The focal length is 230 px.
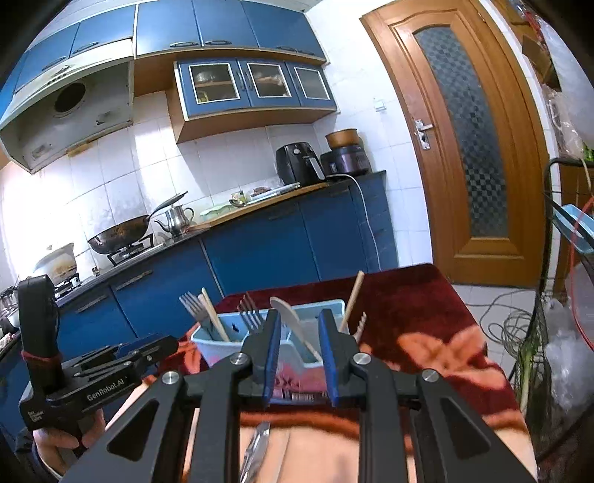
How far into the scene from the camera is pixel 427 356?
24.5 cm

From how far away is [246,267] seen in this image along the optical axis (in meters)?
0.886

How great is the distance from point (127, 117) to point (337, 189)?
4.126 ft

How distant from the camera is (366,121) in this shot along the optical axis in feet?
4.299

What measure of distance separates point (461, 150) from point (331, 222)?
33.75 inches

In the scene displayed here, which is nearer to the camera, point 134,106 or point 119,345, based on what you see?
point 119,345

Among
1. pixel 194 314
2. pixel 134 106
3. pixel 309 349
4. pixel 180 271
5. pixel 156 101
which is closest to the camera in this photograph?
pixel 309 349

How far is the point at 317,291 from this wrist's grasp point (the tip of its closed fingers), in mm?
381

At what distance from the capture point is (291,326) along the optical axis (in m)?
0.257

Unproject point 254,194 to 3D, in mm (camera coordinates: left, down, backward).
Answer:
(227, -334, -1148)

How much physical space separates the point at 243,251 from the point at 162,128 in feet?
3.118

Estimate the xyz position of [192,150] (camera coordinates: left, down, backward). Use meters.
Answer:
(0.627, -0.636, -1.139)

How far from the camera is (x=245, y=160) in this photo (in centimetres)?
135.0

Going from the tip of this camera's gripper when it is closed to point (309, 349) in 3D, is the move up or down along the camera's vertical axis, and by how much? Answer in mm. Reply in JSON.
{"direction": "down", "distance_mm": 74}

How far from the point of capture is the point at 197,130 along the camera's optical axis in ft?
3.357

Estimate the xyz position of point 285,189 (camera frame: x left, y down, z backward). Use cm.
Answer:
(6.0, -32.9, -106.0)

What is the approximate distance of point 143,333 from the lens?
64.5cm

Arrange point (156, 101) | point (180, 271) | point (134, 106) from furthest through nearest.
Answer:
1. point (156, 101)
2. point (134, 106)
3. point (180, 271)

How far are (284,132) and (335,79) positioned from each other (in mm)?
580

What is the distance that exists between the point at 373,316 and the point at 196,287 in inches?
25.20

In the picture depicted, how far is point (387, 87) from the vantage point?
1066mm

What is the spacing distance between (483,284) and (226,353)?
1502 millimetres

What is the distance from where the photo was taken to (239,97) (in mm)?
965

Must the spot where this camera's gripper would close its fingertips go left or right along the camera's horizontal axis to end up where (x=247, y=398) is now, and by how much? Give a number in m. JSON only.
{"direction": "left", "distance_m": 0.018}

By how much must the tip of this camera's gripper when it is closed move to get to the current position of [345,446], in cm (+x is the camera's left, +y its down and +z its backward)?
(-4.6, 15.3, -3.8)

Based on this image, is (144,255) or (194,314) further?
(144,255)

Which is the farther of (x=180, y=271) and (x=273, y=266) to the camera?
(x=273, y=266)
